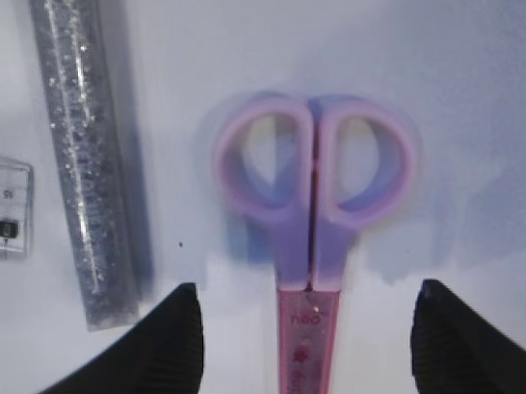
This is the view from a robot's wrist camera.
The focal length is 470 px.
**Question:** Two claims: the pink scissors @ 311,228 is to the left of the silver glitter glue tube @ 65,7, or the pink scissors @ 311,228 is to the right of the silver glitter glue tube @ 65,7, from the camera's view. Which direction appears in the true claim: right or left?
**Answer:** right

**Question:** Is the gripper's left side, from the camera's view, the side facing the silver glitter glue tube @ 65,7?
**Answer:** yes

